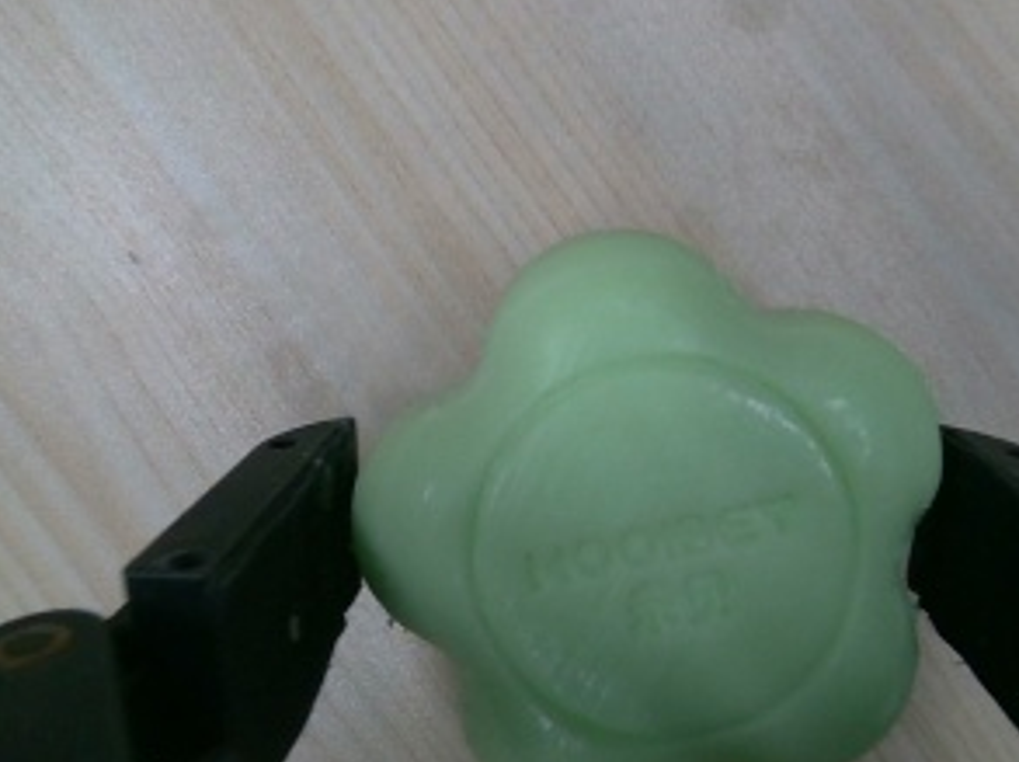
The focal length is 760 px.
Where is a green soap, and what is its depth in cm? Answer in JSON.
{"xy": [638, 509], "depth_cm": 7.3}
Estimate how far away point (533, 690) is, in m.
0.070
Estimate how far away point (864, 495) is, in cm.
6.7
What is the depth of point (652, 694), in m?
0.075
